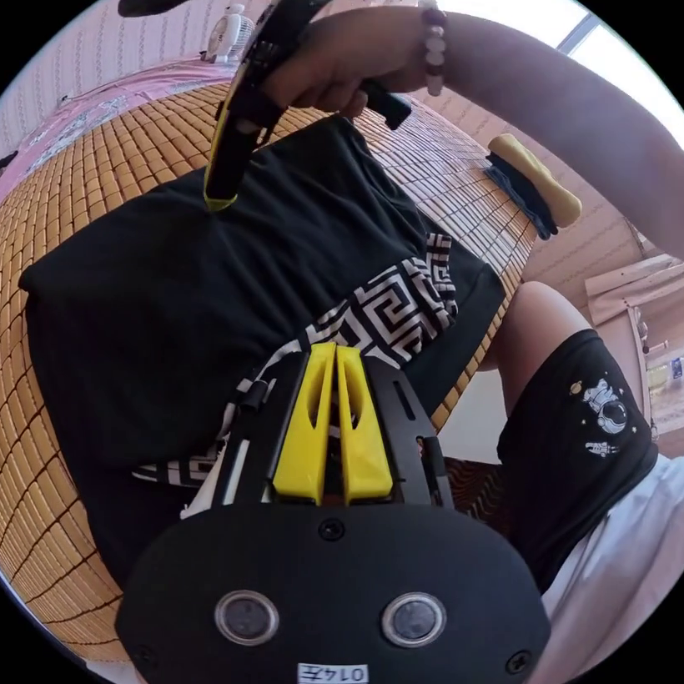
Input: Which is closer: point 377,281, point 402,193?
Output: point 377,281
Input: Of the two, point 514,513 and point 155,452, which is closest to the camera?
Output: point 155,452
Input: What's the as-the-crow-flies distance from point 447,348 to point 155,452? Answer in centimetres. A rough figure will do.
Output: roughly 24 centimetres
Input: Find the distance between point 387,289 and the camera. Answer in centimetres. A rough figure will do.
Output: roughly 19 centimetres
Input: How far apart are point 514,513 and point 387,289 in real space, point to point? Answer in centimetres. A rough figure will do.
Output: roughly 30 centimetres
